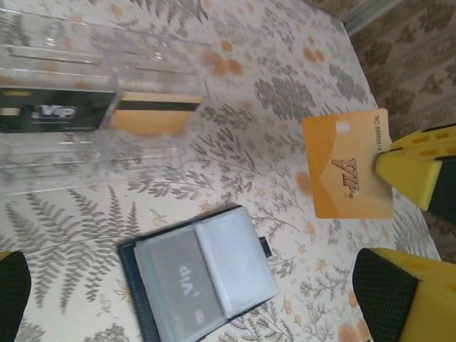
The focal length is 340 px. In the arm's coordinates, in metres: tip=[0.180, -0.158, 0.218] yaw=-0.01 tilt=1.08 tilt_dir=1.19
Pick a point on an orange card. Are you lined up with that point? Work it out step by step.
Orange card: pixel (347, 167)
Going straight down, the gripper lands at: (33, 305)
Error right in the picture ≈ 0.160 m
Error up in the picture ≈ 0.085 m
Picture right, in the arm's axes = (cos(yaw), sin(yaw)) = (cos(-0.01), sin(-0.01)) = (1.000, -0.010)
Picture up, in the arm's axes = (-sin(yaw), cos(yaw)) = (0.010, 1.000)
Move = error right × picture right + error up × picture up = 0.160 × (1.000, -0.010) + 0.085 × (0.010, 1.000) = (0.161, 0.083) m
Goal = tip + move = (0.180, -0.158) + (0.161, 0.083) = (0.341, -0.075) m
Distance to move = √(0.161² + 0.083²) = 0.181 m
Lined up (within 0.02 m)? 0.181 ≥ 0.02, so no
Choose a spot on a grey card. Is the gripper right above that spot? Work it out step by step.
Grey card: pixel (181, 280)
Going straight down, the gripper lands at: (33, 305)
Error right in the picture ≈ 0.123 m
Error up in the picture ≈ 0.023 m
Picture right, in the arm's axes = (cos(yaw), sin(yaw)) = (cos(-0.01), sin(-0.01)) = (1.000, -0.010)
Picture up, in the arm's axes = (-sin(yaw), cos(yaw)) = (0.010, 1.000)
Move = error right × picture right + error up × picture up = 0.123 × (1.000, -0.010) + 0.023 × (0.010, 1.000) = (0.123, 0.022) m
Goal = tip + move = (0.180, -0.158) + (0.123, 0.022) = (0.303, -0.136) m
Distance to move = √(0.123² + 0.022²) = 0.125 m
Lined up (within 0.02 m)? 0.125 ≥ 0.02, so no
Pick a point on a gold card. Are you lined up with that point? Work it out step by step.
Gold card: pixel (157, 112)
Going straight down, the gripper lands at: (33, 305)
Error right in the picture ≈ 0.066 m
Error up in the picture ≈ 0.163 m
Picture right, in the arm's axes = (cos(yaw), sin(yaw)) = (cos(-0.01), sin(-0.01)) = (1.000, -0.010)
Picture up, in the arm's axes = (-sin(yaw), cos(yaw)) = (0.010, 1.000)
Move = error right × picture right + error up × picture up = 0.066 × (1.000, -0.010) + 0.163 × (0.010, 1.000) = (0.068, 0.162) m
Goal = tip + move = (0.180, -0.158) + (0.068, 0.162) = (0.248, 0.004) m
Distance to move = √(0.068² + 0.162²) = 0.176 m
Lined up (within 0.02 m)? 0.176 ≥ 0.02, so no
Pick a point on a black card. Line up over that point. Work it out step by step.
Black card: pixel (48, 111)
Going straight down, the gripper lands at: (33, 305)
Error right in the picture ≈ -0.026 m, after correcting for the viewing angle (in raw pixels, the point is right of the landing spot)
Error up in the picture ≈ 0.132 m
Picture right, in the arm's axes = (cos(yaw), sin(yaw)) = (cos(-0.01), sin(-0.01)) = (1.000, -0.010)
Picture up, in the arm's axes = (-sin(yaw), cos(yaw)) = (0.010, 1.000)
Move = error right × picture right + error up × picture up = -0.026 × (1.000, -0.010) + 0.132 × (0.010, 1.000) = (-0.025, 0.132) m
Goal = tip + move = (0.180, -0.158) + (-0.025, 0.132) = (0.155, -0.026) m
Distance to move = √((-0.025)² + 0.132²) = 0.134 m
Already lined up (within 0.02 m)? 0.134 ≥ 0.02, so no
